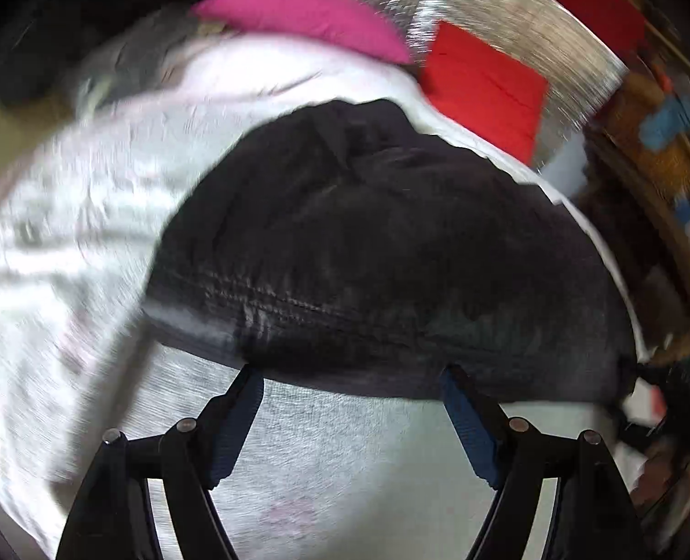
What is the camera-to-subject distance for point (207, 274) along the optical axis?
11.4 centimetres

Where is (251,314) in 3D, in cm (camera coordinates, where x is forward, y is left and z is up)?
(11.3, 3.9, -1.4)

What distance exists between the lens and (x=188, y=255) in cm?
11.6

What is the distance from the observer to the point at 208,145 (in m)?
0.253

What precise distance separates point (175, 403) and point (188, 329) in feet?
0.169

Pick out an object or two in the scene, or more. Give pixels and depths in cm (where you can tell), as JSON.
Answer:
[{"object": "square red cushion", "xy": [483, 86], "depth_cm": 58.4}, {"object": "pink pillow", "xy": [305, 13]}, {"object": "bed", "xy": [305, 483], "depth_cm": 12.0}]

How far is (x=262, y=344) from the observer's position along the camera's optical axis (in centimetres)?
11.6

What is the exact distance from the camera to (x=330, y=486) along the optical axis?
0.122 metres

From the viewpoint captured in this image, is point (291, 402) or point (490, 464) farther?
point (291, 402)

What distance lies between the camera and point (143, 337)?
0.442 feet

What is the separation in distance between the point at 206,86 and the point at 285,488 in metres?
0.562

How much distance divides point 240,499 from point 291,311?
10.7 cm

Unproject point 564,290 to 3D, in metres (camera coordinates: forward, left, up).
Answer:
(0.181, -0.181, -0.006)

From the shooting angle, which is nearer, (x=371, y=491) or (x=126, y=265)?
(x=371, y=491)

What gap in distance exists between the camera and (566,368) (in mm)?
156

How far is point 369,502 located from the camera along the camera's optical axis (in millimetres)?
121

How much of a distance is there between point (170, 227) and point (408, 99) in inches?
18.89
